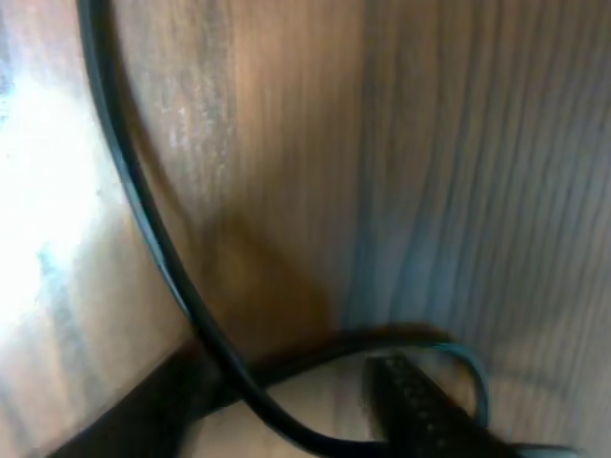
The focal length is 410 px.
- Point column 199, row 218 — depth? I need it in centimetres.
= 8.7
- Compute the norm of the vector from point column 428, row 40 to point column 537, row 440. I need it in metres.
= 0.145
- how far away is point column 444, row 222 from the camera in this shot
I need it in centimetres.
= 10.8
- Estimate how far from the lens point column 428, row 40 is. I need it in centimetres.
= 9.1
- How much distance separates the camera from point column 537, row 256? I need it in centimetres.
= 12.3
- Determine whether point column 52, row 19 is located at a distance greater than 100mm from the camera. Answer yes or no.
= No
